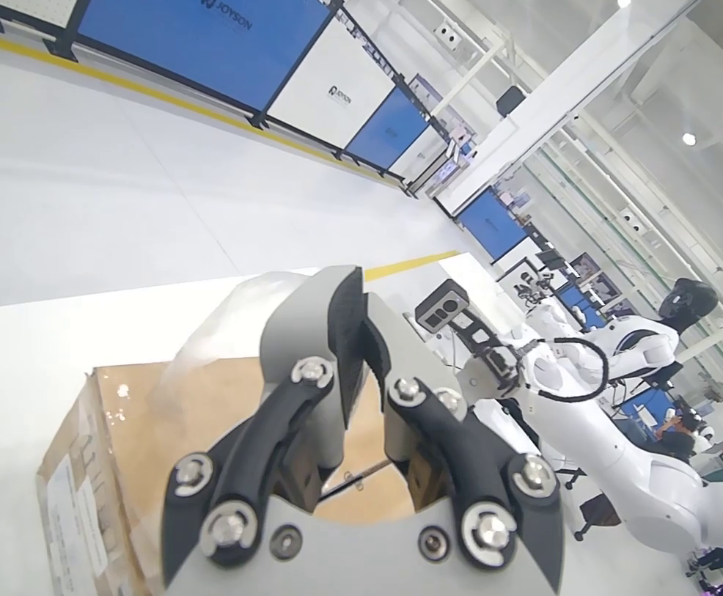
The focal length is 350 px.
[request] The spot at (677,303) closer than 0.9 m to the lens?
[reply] no
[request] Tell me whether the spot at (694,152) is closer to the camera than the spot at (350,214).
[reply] no
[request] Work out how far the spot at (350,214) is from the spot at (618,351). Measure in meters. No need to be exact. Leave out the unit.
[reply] 2.5
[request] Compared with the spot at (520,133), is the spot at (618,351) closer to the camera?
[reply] yes
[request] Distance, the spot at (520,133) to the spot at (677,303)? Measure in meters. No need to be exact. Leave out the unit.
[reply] 6.2
